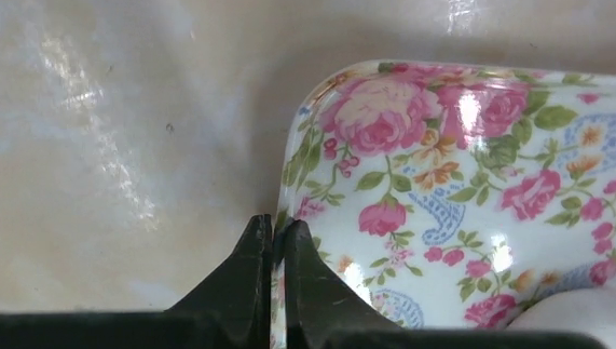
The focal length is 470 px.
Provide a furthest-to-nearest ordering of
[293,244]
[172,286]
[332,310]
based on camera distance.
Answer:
[172,286] → [293,244] → [332,310]

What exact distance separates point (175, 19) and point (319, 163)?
0.194 ft

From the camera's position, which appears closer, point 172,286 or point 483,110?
point 483,110

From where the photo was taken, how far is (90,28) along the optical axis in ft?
0.379

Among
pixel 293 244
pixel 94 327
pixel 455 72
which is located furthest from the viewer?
pixel 455 72

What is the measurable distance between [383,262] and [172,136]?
8.4 cm

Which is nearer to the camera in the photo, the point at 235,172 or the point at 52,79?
the point at 52,79

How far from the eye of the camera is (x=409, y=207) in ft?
0.513

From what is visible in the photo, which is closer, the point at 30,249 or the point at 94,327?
the point at 94,327

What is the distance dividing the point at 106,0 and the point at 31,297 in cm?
10.8

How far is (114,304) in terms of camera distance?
0.161m

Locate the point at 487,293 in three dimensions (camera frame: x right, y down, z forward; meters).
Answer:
(0.067, 0.044, 0.179)

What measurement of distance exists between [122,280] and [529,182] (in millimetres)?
141

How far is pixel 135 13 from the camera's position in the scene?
0.115 m

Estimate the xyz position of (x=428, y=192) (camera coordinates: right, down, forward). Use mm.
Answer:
(39, 6, 154)

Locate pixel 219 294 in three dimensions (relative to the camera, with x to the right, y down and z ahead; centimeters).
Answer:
(-1.6, 2.2, 8.5)

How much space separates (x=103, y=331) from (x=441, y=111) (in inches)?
4.93

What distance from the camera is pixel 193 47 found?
122mm

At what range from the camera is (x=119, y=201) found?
0.468ft

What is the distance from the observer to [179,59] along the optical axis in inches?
4.84

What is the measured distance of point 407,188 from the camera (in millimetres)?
153

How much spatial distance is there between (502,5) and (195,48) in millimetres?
83

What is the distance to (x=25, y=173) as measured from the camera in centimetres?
13.3
